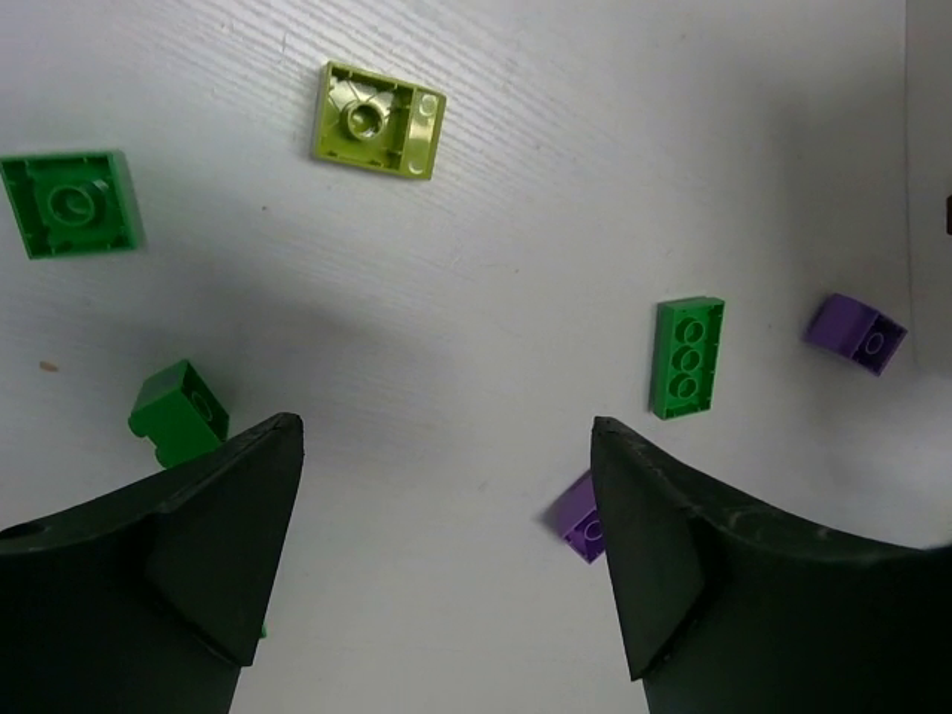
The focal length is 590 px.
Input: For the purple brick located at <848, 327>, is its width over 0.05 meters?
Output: No.
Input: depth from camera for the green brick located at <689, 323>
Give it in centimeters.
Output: 29.8 centimeters.
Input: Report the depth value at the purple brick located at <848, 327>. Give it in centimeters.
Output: 32.9 centimeters.
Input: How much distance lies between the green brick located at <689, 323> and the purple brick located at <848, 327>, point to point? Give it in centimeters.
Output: 10.8 centimeters.
